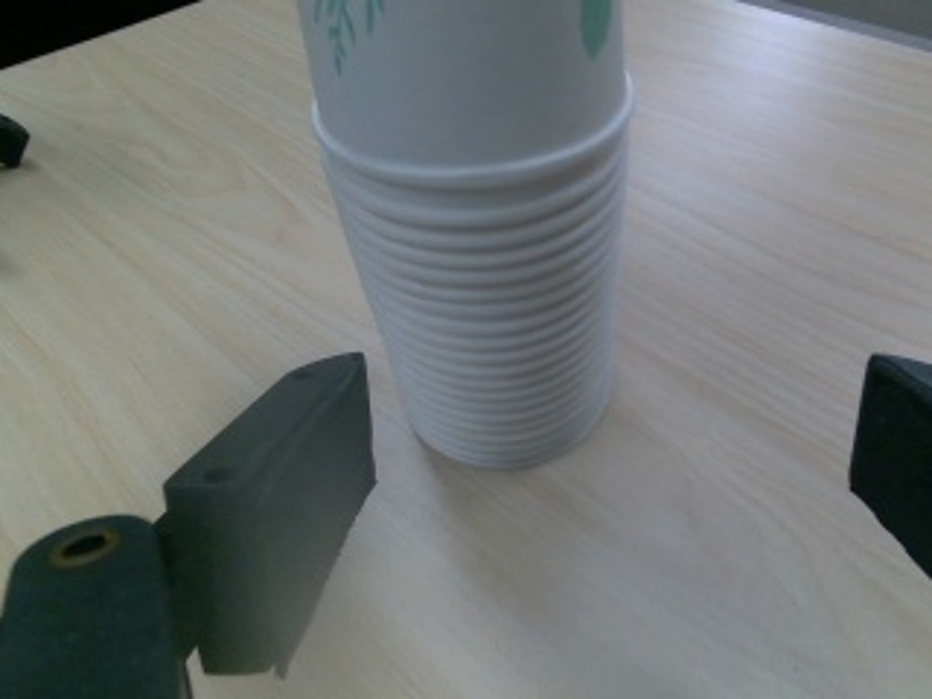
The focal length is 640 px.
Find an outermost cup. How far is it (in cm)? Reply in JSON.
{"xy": [461, 56], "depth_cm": 10.9}
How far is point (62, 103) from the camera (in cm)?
37.3
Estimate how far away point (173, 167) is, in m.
0.32
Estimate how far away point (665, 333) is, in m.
0.24
